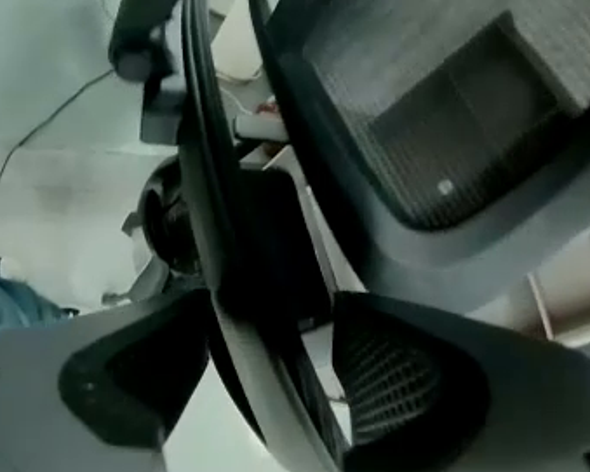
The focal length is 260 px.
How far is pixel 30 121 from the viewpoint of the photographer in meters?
0.678

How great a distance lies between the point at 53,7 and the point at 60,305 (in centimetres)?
147.7

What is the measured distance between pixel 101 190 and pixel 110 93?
1.491ft

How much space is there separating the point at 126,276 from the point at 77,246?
220mm

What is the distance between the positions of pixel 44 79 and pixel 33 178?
45.7 cm

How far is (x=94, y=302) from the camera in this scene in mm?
831

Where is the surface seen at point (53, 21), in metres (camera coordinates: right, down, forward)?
(-1.213, -0.991, 0.695)

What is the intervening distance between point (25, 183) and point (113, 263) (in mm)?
482

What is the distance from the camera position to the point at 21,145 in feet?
2.206

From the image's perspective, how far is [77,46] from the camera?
2.566 feet

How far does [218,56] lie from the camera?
109.6cm

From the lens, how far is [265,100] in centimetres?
131.2

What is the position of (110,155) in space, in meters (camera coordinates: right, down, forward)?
(-0.762, -0.298, 0.894)

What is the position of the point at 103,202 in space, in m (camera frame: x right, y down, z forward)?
(-0.779, -0.100, 0.914)

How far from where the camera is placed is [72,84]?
0.778 metres

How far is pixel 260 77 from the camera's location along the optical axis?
1346 mm

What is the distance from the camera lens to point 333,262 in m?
1.123
